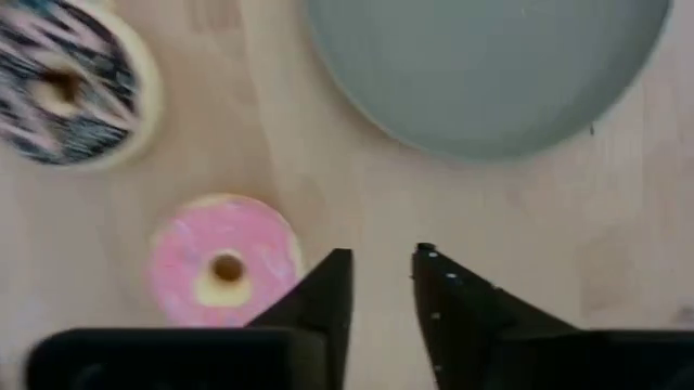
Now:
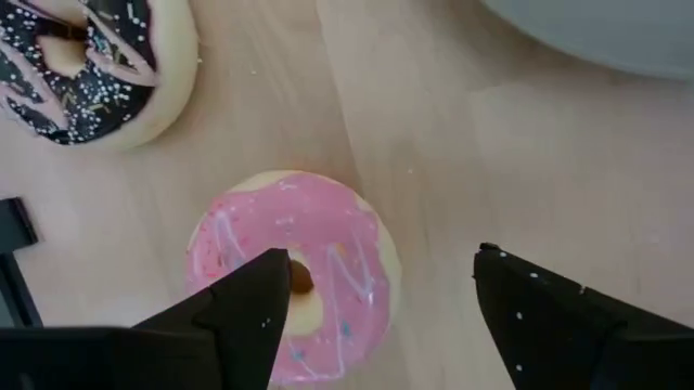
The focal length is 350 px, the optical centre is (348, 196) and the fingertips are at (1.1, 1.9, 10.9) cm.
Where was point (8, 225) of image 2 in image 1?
out of view
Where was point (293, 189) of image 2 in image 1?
[234, 207]
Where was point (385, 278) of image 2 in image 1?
[294, 269]
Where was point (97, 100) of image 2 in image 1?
[85, 136]
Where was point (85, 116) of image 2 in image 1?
[70, 146]
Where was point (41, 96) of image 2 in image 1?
[32, 128]
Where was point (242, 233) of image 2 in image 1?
[197, 236]
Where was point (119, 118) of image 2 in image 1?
[99, 149]
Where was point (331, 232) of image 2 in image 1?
[261, 238]
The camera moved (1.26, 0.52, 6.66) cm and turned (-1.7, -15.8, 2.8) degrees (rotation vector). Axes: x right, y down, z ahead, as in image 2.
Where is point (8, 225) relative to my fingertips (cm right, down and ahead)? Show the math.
Match in image 1: out of view, so can't triangulate
Depth by eye ≈ 17.0 cm
Right of the camera ≈ -16.8 cm
Down from the camera ≈ 1.5 cm
From the fingertips = (right, down, depth) − fingertips = (-16.8, 1.5, 17.0) − (1.1, 1.9, 10.9) = (-17.9, -0.4, 6.1) cm
Would the fingertips close on that exact spot? no
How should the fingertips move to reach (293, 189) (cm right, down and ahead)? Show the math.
Match in image 1: (234, 207)
Lens distortion: small
Corrected for the turn = (234, 207) rotated by (1.7, 15.8, -2.8) degrees = (335, 199)
Parallax in x = 335 − 293 = 42 px
Pixels from centre = 335 − 348 = -13 px
Depth = (focal length × move right − pixels from centre × move ahead) / parallax = (350 × 1.26 − (-13) × 6.66) / 42 = (441 − (-86.58)) / 42 = 527.58 / 42 = 12.6 cm
Right of the camera = (x − centre x) × depth / focal length = (293 − 348) × 12.6 / 350 = -2.0 cm
Down from the camera = (y − centre y) × depth / focal length = (189 − 196) × 12.6 / 350 = -0.3 cm
From the fingertips = (right, down, depth) − fingertips = (-2.0, -0.3, 12.6) − (1.1, 1.9, 10.9) = (-3.1, -2.2, 1.7) cm
Would the fingertips close on that exact spot? no
